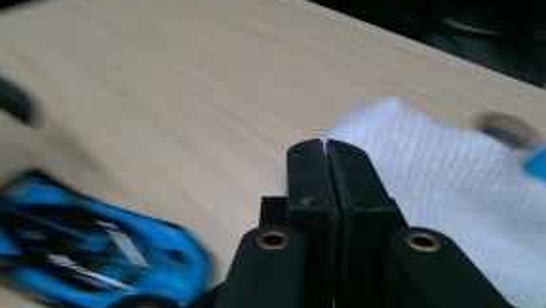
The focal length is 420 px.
The 3D distance between the point at (x=545, y=54) and the point at (x=508, y=67) comes to 215 mm.
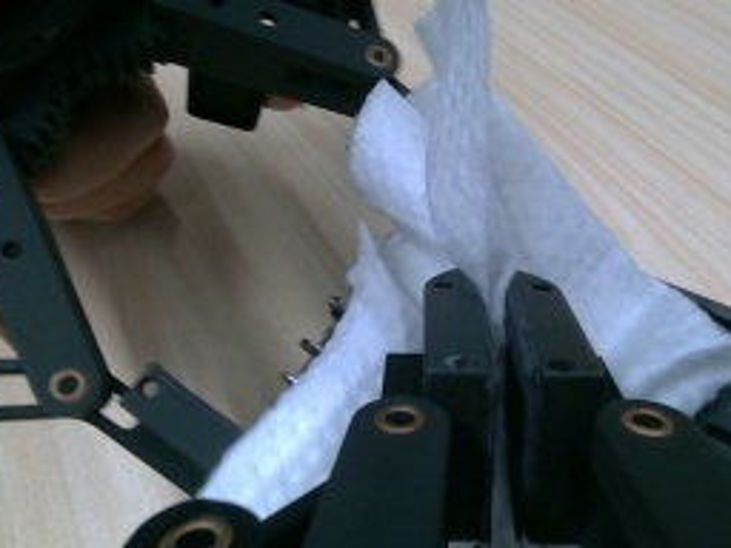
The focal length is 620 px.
The 3D distance between the point at (x=432, y=289) and the point at (x=338, y=255) comes to 91 mm.
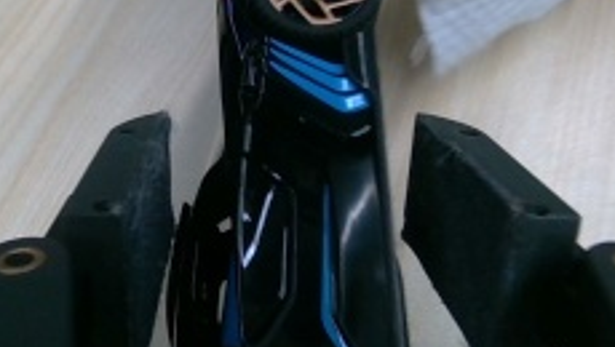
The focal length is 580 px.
The 3D distance between the point at (x=20, y=228) and the point at (x=177, y=84) comes to 57 mm.
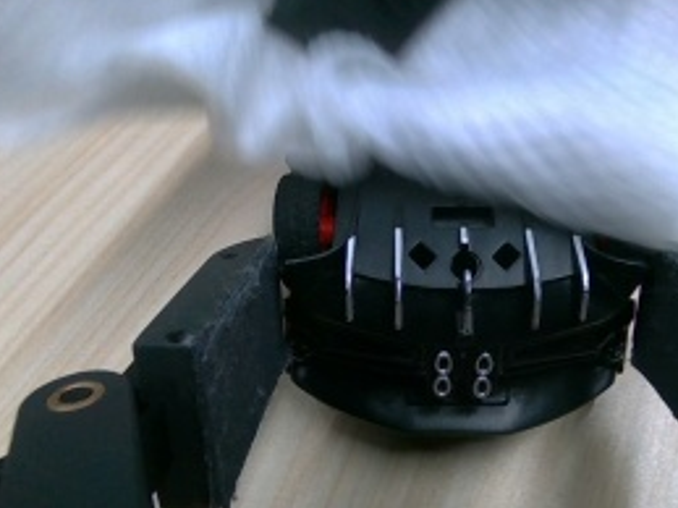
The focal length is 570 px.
The 3D distance between the point at (x=388, y=134) and the point at (x=85, y=236) comes to 101 mm.
